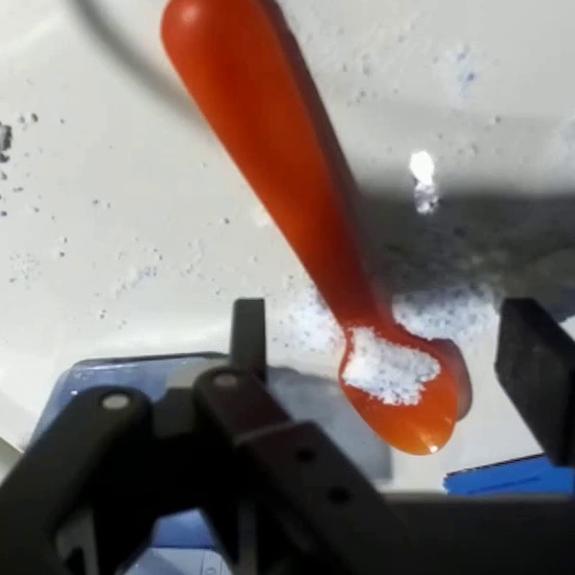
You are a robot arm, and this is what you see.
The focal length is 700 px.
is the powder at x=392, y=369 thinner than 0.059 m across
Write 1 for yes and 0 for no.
1
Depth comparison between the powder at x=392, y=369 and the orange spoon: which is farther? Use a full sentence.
Between the powder at x=392, y=369 and the orange spoon, the more distant from the lens is the powder.
